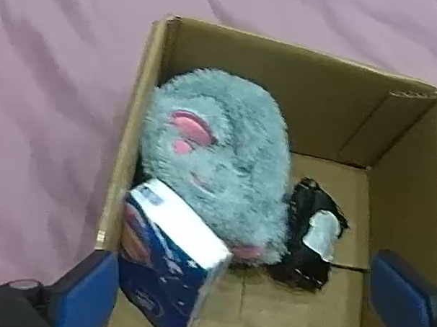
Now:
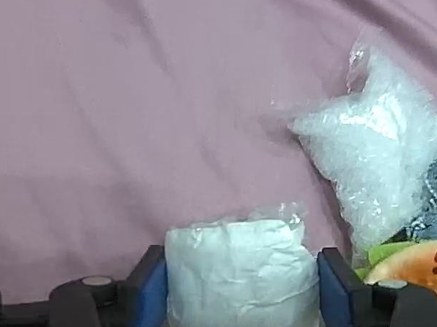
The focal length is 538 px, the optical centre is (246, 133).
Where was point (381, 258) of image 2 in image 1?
out of view
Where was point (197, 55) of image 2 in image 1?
out of view
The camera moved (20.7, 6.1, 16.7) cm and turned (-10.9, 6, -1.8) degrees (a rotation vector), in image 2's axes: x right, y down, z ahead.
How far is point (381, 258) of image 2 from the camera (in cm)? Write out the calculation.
Match in image 1: out of view, so can't triangulate
Estimated depth: about 19.0 cm
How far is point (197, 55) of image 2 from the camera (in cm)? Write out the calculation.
Match in image 1: out of view, so can't triangulate
Estimated depth: about 21.3 cm
